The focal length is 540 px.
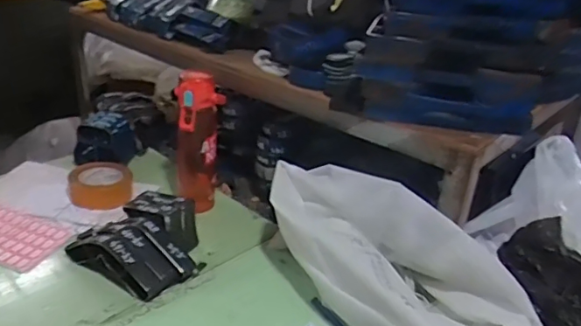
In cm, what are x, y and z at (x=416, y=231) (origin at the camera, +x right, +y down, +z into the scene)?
(18.1, 9.9, 78.6)

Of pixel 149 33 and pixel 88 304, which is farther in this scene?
pixel 149 33

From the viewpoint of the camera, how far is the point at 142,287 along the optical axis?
2.623 feet

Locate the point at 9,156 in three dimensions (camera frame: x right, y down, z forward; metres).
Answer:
(-0.886, -0.022, 1.657)

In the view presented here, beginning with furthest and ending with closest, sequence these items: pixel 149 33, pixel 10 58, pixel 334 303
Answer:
pixel 10 58 > pixel 149 33 > pixel 334 303

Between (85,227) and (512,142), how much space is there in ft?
2.384

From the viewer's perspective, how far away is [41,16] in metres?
1.843

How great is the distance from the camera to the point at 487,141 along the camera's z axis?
74.6 centimetres

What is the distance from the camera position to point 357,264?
717 millimetres

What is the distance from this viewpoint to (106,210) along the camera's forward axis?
1018mm

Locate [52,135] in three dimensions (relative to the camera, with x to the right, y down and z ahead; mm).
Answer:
(-725, -83, 1610)

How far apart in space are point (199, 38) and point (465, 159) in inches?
22.84

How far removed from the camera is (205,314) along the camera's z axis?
0.782 metres

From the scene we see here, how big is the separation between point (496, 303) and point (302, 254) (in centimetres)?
26.7

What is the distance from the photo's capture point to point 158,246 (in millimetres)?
846

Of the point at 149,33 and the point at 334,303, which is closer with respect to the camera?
the point at 334,303

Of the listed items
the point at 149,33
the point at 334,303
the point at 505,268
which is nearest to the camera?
the point at 505,268

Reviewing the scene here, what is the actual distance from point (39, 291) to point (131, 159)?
1.449 feet

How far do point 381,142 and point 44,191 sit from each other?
2.145 ft

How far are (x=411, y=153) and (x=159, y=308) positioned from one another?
43.8 cm

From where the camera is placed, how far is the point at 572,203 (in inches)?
30.64

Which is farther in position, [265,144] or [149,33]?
[149,33]

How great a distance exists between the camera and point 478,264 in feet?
2.370
